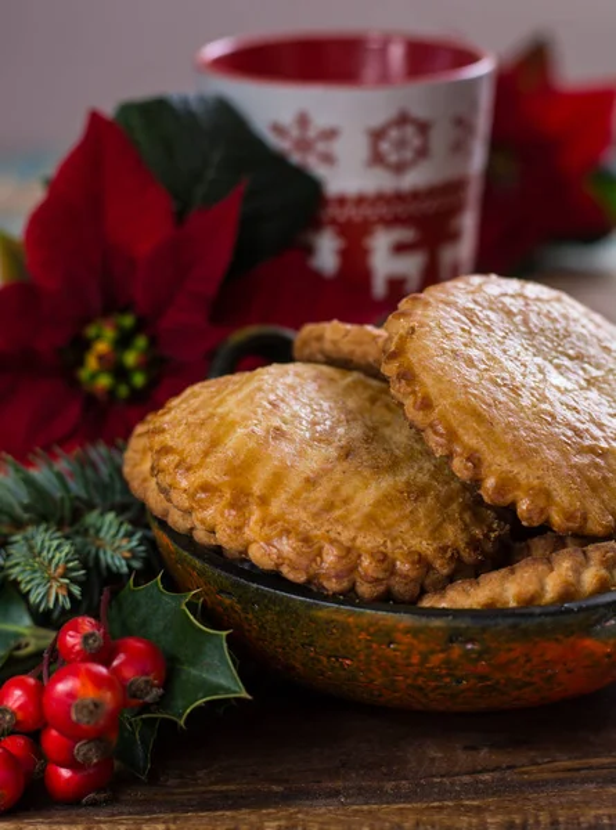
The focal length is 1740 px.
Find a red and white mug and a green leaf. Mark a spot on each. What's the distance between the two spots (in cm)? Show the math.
Red and white mug: at (373, 144), depth ~ 53.3 cm
Green leaf: at (219, 166), depth ~ 52.6 cm
Offset across the image ~ 4.7 cm
Depth offset = 53.3 - 52.6 = 0.7 cm
Straight-line distance = sqrt(offset across the image**2 + depth offset**2) = sqrt(4.7**2 + 0.7**2) = 4.8 cm
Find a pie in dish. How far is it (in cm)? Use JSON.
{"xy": [310, 482], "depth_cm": 36.8}
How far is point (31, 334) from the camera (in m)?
0.47
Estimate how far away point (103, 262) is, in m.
0.48
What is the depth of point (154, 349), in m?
0.48
